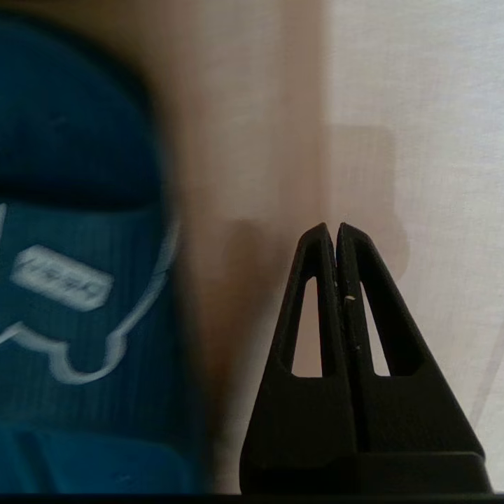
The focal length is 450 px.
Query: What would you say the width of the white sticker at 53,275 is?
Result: Approx. 1.7 cm
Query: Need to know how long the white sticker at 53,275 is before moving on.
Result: Approx. 3.8 cm
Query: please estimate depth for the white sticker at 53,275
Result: Approx. 17.3 cm
